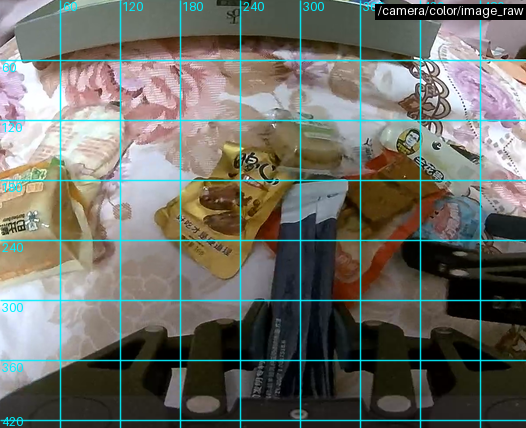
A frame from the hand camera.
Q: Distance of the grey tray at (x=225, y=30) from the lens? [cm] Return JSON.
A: {"estimate_cm": 21.6}
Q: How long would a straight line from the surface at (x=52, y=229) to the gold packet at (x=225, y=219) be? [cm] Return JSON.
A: {"estimate_cm": 10.5}
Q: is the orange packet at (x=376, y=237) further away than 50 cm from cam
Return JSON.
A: {"estimate": false}
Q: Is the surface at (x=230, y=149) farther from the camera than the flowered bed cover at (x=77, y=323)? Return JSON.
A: {"estimate": true}
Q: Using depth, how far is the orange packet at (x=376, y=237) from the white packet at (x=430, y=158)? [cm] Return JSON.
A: {"estimate_cm": 9.0}
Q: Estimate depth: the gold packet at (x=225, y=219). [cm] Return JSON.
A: {"estimate_cm": 20.2}
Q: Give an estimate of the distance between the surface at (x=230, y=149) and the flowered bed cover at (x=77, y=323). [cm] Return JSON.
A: {"estimate_cm": 15.4}
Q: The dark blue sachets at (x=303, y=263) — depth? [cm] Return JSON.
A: {"estimate_cm": 15.3}
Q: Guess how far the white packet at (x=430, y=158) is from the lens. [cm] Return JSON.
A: {"estimate_cm": 23.2}
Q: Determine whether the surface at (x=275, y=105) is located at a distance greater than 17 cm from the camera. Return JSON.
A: {"estimate": true}
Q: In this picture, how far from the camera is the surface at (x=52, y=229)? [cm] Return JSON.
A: {"estimate_cm": 14.2}
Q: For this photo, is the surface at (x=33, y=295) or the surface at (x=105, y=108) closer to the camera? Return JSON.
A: {"estimate": "surface at (x=33, y=295)"}
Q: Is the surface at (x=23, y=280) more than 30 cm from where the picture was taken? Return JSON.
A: {"estimate": false}
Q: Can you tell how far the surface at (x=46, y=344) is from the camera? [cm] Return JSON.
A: {"estimate_cm": 14.1}
